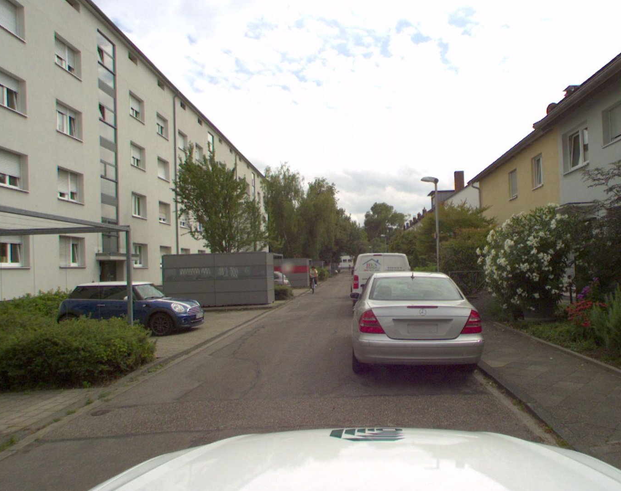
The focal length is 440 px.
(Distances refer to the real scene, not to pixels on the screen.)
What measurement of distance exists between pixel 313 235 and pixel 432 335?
46.5 m

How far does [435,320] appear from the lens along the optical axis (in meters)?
5.43

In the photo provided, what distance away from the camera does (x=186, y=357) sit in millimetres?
8311

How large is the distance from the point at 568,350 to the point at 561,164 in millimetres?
9852

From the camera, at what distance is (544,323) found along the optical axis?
7.93 m

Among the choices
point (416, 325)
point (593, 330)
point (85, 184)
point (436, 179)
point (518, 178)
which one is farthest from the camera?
point (85, 184)

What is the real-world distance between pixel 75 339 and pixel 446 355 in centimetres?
509

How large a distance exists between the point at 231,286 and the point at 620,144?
15019mm

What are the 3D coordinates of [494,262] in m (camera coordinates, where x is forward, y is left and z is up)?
(8.98, -3.93, -0.35)

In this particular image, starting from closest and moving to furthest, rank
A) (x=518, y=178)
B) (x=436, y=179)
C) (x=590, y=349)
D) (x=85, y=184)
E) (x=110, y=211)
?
(x=590, y=349), (x=436, y=179), (x=518, y=178), (x=85, y=184), (x=110, y=211)

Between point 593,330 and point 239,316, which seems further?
point 239,316

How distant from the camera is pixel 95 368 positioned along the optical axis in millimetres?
6503

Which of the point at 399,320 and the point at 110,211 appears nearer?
the point at 399,320

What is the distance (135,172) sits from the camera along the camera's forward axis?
26209 mm

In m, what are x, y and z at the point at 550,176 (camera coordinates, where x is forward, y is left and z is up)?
(14.87, -8.53, 2.41)

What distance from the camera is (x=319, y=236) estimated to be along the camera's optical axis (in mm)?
49292

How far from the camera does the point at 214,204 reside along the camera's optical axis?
23477 mm

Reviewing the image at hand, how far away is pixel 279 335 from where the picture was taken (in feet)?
33.7

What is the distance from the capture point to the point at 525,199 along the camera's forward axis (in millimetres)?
17218

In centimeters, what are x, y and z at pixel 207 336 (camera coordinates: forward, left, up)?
(1096, 240, -219)

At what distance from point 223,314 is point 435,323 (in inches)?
500

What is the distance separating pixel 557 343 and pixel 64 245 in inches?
777
